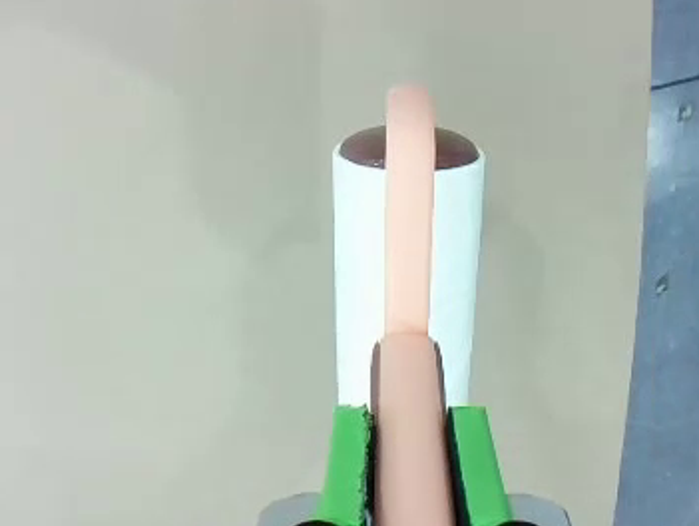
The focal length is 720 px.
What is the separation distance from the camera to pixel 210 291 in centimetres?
35.5

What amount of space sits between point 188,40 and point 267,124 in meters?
0.052

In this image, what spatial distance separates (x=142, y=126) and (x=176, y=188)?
0.033m

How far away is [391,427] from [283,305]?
0.686 ft

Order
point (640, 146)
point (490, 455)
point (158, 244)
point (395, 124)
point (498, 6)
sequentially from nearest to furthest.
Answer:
1. point (490, 455)
2. point (395, 124)
3. point (498, 6)
4. point (640, 146)
5. point (158, 244)

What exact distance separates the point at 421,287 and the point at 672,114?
126.6 cm

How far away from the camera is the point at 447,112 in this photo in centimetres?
31.2

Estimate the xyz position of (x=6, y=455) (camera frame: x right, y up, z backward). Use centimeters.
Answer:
(-21.6, -11.8, -40.9)

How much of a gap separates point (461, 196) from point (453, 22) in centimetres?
13.0

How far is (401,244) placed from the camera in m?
0.181

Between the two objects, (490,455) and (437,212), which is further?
(437,212)

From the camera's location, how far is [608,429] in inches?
14.78

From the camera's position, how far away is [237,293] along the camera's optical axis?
1.160ft

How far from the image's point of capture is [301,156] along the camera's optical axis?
1.063 feet

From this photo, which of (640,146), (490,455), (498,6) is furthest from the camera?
(640,146)

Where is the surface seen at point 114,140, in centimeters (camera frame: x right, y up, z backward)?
(-11.1, 5.7, -32.6)

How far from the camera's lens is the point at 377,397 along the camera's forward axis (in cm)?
16.3

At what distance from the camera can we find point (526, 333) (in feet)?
1.161

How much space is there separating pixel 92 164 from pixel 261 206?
0.279 ft

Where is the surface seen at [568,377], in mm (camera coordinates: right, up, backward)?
(114, -60, -363)

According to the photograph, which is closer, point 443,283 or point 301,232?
point 443,283

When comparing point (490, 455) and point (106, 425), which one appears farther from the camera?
point (106, 425)

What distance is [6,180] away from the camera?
0.336 m
